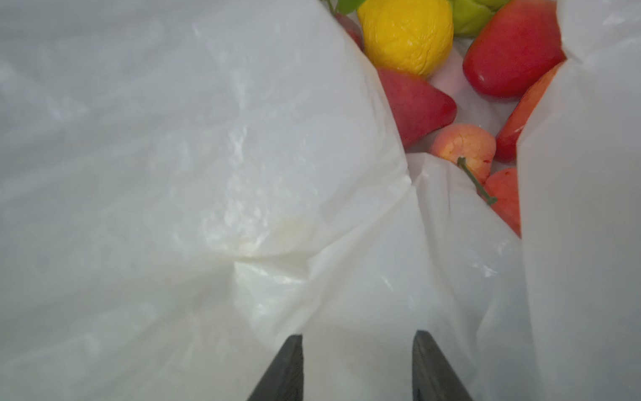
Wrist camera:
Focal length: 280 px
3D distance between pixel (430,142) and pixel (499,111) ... 0.053m
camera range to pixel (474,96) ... 0.196m
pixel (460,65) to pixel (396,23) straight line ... 0.059m
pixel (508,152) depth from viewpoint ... 0.176m
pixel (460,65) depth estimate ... 0.199m
